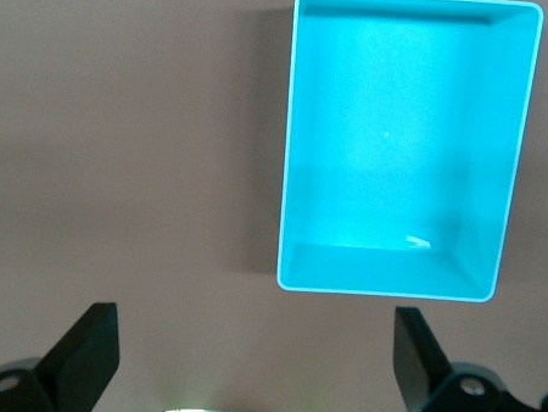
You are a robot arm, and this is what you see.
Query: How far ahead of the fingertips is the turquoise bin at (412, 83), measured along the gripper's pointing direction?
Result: ~40.8 cm.
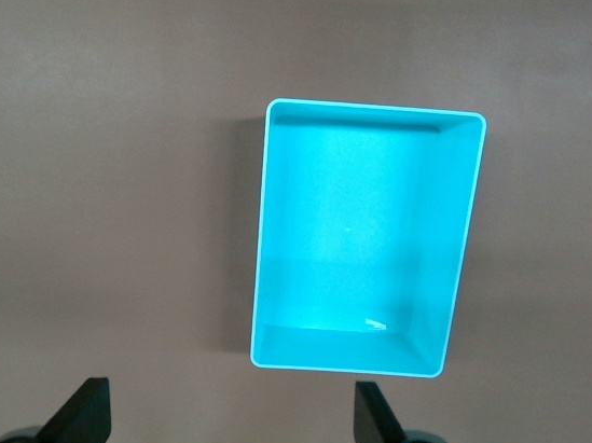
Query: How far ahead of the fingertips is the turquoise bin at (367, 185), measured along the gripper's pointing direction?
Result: ~40.8 cm.
